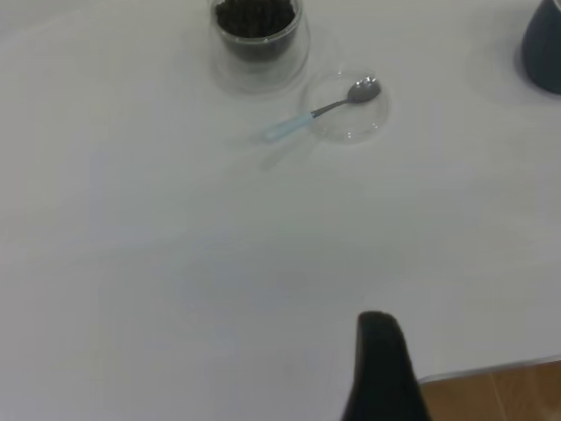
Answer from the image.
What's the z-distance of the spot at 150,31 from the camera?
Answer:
64.3 cm
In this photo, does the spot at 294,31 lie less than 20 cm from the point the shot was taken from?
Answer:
no
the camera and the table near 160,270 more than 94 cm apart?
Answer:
no
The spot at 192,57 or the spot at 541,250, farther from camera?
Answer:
the spot at 192,57
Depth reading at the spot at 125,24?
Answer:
64.8 cm
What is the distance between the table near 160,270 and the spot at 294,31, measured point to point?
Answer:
25.0 cm
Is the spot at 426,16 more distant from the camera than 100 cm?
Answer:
no
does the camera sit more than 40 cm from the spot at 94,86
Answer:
yes
